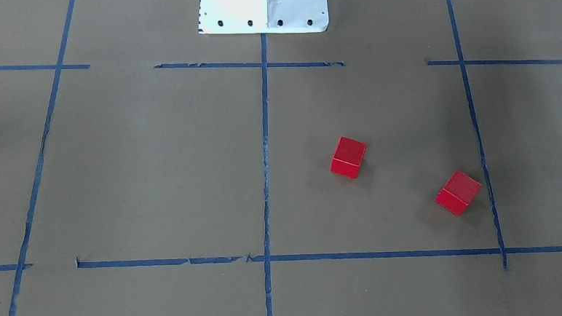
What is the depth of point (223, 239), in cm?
84.5
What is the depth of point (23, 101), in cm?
93.6
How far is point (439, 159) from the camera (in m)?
0.93
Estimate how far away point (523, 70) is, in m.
1.02
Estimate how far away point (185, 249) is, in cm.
83.8
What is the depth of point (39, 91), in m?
0.95
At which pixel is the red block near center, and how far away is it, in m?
(348, 158), 0.863 m
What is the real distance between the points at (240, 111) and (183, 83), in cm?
12.8
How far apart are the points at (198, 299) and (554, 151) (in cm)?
70.2
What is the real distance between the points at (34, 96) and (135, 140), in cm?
21.9
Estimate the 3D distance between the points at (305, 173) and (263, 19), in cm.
33.7
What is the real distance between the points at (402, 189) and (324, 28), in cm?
38.4
